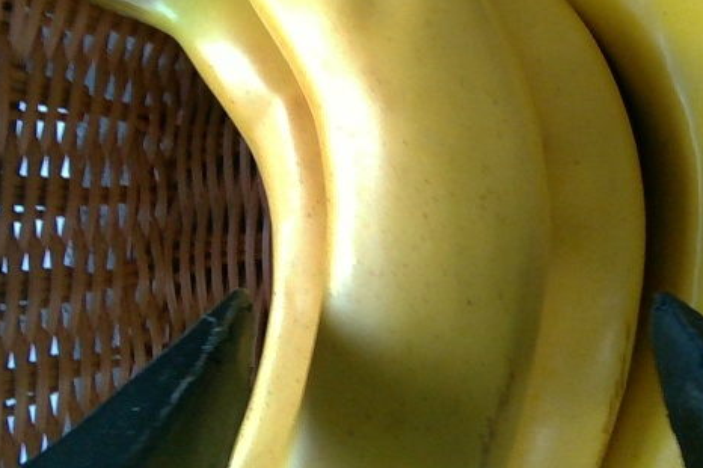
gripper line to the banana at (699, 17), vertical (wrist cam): 0.039 meters up.
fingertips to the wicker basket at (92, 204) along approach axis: 0.057 meters.
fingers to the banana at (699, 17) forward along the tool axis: 0.038 meters.
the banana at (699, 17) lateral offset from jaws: 0.049 meters to the right.
